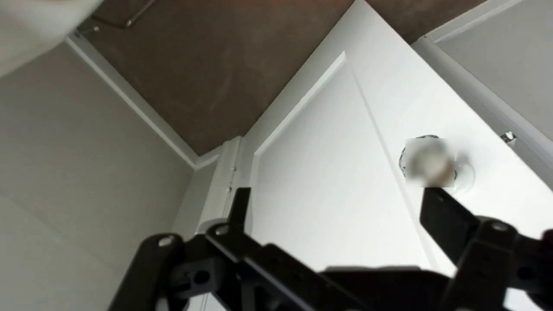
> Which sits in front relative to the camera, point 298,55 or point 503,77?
point 503,77
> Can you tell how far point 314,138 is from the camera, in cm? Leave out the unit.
76.3
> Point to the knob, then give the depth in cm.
430,162, 33.5 cm
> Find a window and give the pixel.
not in view
